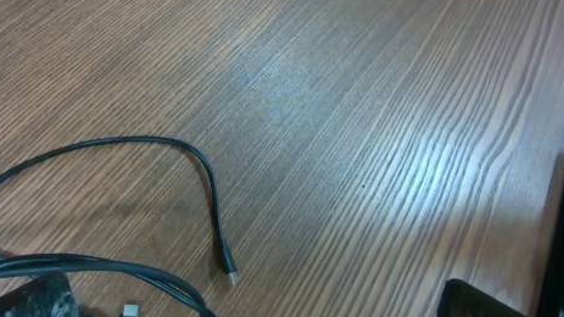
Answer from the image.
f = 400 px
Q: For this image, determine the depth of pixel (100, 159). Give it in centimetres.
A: about 22.8 centimeters
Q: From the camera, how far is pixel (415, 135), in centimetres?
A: about 35.4 centimeters
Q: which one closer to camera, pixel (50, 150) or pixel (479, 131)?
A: pixel (50, 150)
